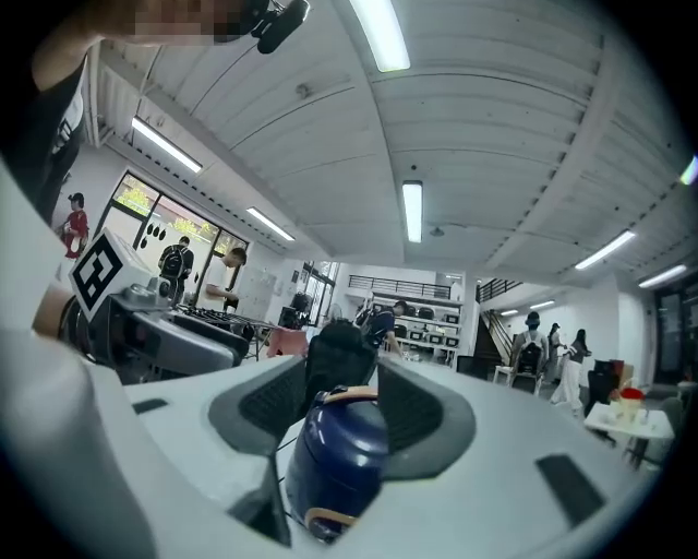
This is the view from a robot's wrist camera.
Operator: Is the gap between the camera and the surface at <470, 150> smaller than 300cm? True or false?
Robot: true
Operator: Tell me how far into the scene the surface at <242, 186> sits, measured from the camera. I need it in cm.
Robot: 212.9cm
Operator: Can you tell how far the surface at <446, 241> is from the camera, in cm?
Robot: 260.1cm
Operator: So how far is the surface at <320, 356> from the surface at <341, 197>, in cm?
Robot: 203.2cm
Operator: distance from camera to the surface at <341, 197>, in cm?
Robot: 220.9cm
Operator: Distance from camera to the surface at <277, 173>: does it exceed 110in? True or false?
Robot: false
